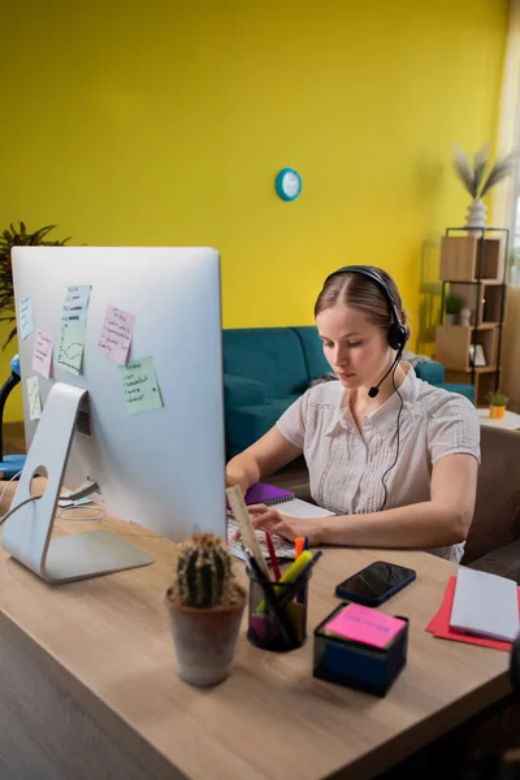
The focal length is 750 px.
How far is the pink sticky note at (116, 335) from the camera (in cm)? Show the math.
Edge pixels: (124, 310), (111, 359)
Actual span ≈ 7.4 cm
Apparent span = sqrt((124 - 111)^2 + (359 - 310)^2) = 51 px
Depth = focal length * actual span / apparent span = 750 * 7.4 / 51 = 108.8 cm
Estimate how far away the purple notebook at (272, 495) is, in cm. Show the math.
Edge pixels: (245, 495), (294, 495)
Actual span ≈ 10.3 cm
Apparent span = 294 - 245 = 49 px
Depth = focal length * actual span / apparent span = 750 * 10.3 / 49 = 157.7 cm
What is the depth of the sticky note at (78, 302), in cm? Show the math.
Edge pixels: (79, 284), (72, 322)
Actual span ≈ 6.0 cm
Apparent span = sqrt((79 - 72)^2 + (322 - 284)^2) = 39 px
Depth = focal length * actual span / apparent span = 750 * 6.0 / 39 = 115.4 cm
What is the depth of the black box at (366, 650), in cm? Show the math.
Edge pixels: (313, 650), (407, 650)
Actual span ≈ 11.0 cm
Apparent span = 407 - 313 = 94 px
Depth = focal length * actual span / apparent span = 750 * 11.0 / 94 = 87.8 cm
